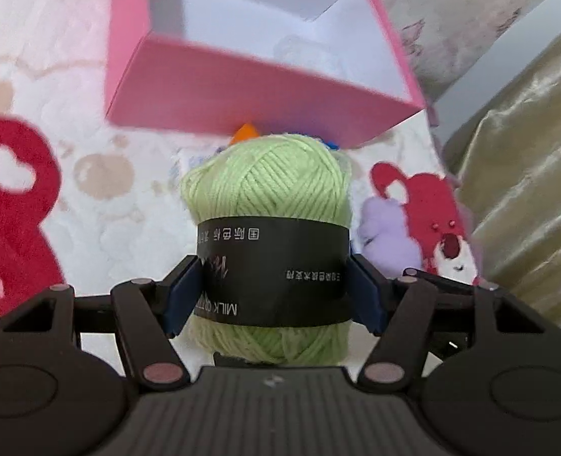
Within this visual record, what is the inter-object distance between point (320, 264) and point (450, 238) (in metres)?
0.42

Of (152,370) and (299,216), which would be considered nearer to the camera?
(152,370)

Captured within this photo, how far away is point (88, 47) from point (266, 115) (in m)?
0.17

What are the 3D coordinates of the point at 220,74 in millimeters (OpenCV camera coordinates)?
(-40, -102, 233)

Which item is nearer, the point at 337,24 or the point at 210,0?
the point at 210,0

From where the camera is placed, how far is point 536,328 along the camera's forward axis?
0.07 meters

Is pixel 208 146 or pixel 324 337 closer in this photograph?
pixel 324 337

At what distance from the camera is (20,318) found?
7.4 cm

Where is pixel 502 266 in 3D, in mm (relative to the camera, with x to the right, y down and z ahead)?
(533, 110, 792)

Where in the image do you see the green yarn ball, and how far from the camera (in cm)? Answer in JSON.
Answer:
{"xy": [270, 193], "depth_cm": 14.1}

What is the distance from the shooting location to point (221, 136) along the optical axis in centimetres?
32.8

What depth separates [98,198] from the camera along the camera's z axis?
25.2 centimetres

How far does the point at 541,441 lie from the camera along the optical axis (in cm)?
4.1

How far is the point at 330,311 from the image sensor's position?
13.8cm

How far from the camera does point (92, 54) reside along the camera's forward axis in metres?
0.27

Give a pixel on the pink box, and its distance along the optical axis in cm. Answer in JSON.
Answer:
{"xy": [267, 103], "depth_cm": 28.4}

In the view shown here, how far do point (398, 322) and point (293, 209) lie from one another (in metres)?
0.07

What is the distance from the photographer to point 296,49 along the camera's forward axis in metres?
0.38

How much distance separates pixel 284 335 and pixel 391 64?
0.35 m
